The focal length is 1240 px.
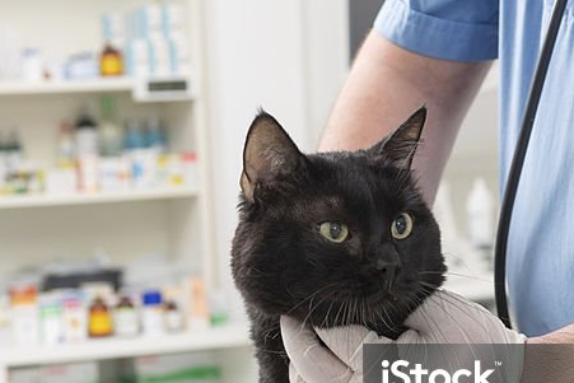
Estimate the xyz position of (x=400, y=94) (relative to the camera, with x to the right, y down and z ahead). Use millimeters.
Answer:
(114, -98, 1270)

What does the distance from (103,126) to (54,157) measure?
189 millimetres

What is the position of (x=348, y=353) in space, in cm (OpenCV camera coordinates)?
(4, 11, 81)

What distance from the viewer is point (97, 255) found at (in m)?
3.79

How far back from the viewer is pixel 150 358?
3.60m

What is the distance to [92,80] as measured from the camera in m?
3.57

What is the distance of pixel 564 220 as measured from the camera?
104 centimetres

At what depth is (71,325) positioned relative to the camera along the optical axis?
3416 mm

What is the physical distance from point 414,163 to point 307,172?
8.5 inches

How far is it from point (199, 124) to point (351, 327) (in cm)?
291

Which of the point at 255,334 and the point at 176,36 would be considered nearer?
the point at 255,334

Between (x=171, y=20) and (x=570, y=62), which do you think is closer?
(x=570, y=62)

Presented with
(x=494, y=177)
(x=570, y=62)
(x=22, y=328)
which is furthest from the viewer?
(x=494, y=177)

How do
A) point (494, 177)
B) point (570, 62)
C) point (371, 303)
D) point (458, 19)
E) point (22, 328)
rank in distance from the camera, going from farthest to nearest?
1. point (494, 177)
2. point (22, 328)
3. point (458, 19)
4. point (570, 62)
5. point (371, 303)

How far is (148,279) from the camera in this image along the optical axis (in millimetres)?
3722

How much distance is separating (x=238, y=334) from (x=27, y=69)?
0.97 meters

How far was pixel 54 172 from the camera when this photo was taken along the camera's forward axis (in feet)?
11.7

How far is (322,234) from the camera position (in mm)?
868

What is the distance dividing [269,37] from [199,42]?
21cm

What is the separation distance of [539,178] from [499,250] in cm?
7

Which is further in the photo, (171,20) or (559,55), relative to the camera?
(171,20)

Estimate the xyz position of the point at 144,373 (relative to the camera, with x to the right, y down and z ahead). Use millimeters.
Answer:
(-414, 528, 3571)

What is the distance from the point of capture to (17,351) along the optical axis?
129 inches
